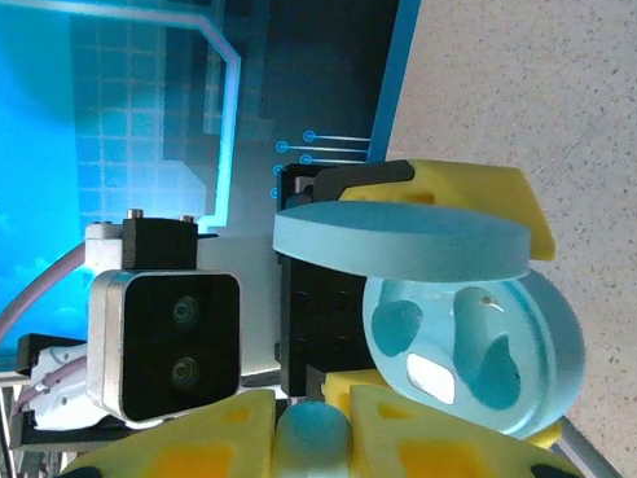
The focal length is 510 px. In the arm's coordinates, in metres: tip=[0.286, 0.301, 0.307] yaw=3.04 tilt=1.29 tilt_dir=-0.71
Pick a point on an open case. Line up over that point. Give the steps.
Open case: at (471, 355)
Spot straight below the gripper: (485, 394)
Gap right in the picture ≈ -0.005 m
Gap up in the picture ≈ 0.008 m
Picture right, in the arm's axes = (cos(yaw), sin(yaw)) = (cos(3.04), sin(3.04)) = (-0.995, 0.101)
Picture up, in the arm's axes = (-sin(yaw), cos(yaw)) = (-0.101, -0.995)
Move = gap right × picture right + gap up × picture up = -0.005 × (-0.995, 0.101) + 0.008 × (-0.101, -0.995) = (0.004, -0.008) m
Target = tip + move = (0.286, 0.301) + (0.004, -0.008) = (0.290, 0.293) m
Length of the move = √(0.004² + (-0.008)²) = 0.009 m
Lined up already (within 0.02 m)? 0.009 < 0.02, so yes
